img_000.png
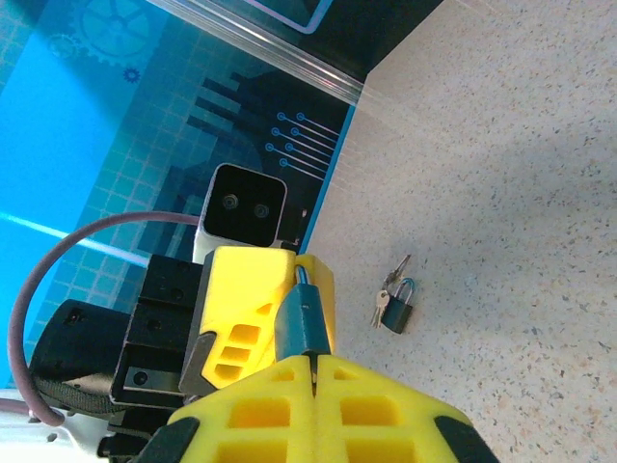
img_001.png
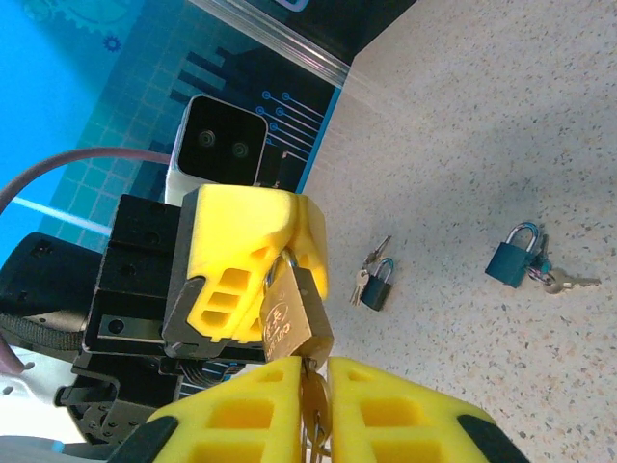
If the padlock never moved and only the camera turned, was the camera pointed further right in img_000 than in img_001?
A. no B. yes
B
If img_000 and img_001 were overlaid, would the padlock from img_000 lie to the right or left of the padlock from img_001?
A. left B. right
A
